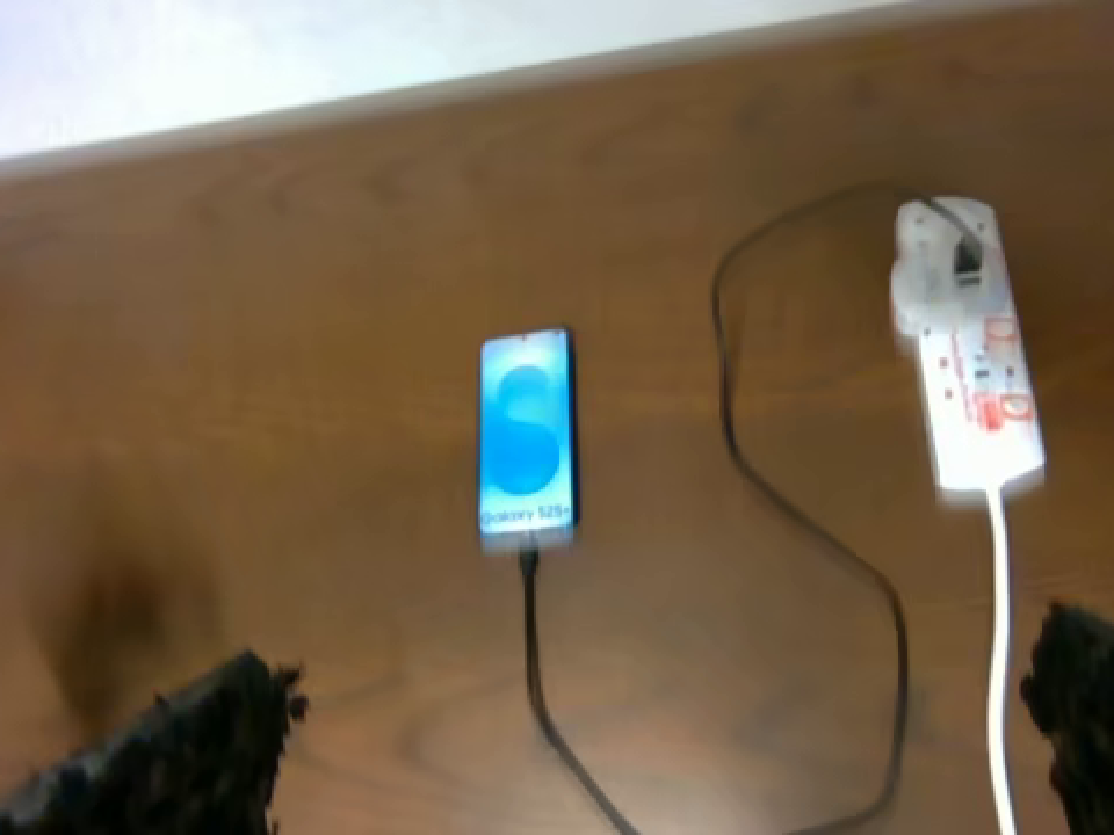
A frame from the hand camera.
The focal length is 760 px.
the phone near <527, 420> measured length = 0.162 m
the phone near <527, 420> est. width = 0.072 m
